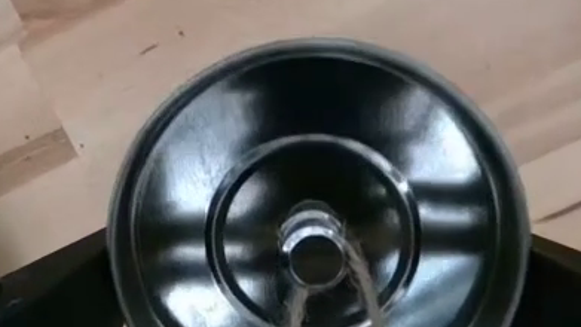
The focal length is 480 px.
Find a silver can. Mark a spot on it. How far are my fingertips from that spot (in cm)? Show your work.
Where the fingertips would meet: pixel (313, 248), depth ≈ 11.0 cm
Silver can: pixel (237, 159), depth ≈ 9.1 cm
Forward = object depth − fingertip depth = 9.1 − 11.0 = -1.9 cm
Right of the fingertips ≈ -1.6 cm
Down from the fingertips ≈ -2.0 cm
Total distance = √(forward² + right² + down²) = √((-1.9)² + (-1.6)² + (-2.0)²) = 3.2 cm
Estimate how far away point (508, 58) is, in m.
0.163
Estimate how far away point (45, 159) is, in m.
0.177
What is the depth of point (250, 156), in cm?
9.1
